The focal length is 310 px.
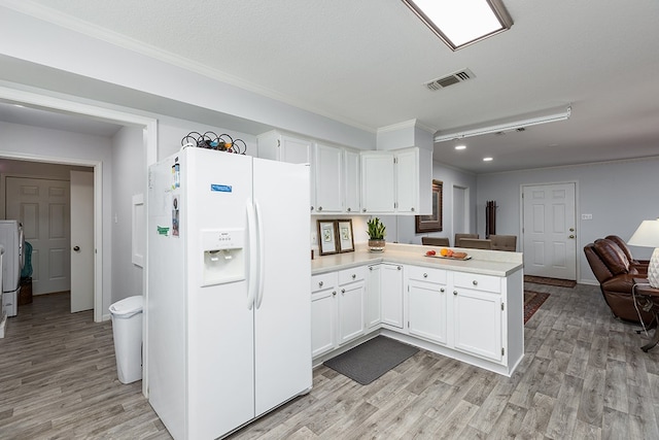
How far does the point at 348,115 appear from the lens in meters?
3.37

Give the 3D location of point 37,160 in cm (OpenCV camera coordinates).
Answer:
(-344, -70, 361)

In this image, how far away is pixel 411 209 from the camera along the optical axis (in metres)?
3.63

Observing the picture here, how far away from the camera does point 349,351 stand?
3012mm

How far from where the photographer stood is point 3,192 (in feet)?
16.3

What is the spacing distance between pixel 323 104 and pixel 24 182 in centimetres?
558

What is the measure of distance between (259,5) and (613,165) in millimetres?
7244

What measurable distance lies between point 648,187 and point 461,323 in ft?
18.5

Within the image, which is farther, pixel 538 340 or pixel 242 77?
pixel 538 340

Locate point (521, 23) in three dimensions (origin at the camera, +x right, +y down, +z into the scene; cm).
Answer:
(110, -112, 175)

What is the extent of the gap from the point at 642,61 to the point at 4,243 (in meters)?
7.05

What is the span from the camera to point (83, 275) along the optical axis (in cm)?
450

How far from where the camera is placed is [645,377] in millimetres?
2500

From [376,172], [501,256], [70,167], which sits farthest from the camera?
[70,167]

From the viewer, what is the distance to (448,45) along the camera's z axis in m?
1.94

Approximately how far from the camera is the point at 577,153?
16.9 ft

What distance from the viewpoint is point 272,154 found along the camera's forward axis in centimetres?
286

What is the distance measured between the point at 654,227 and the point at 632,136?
204cm

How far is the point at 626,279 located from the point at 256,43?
4.86 meters

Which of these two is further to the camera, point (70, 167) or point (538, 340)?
point (70, 167)

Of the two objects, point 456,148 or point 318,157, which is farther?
point 456,148

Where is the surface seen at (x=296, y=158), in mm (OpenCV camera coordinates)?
(-327, -604, 2996)

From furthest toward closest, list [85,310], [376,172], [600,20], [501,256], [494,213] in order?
[494,213]
[85,310]
[376,172]
[501,256]
[600,20]
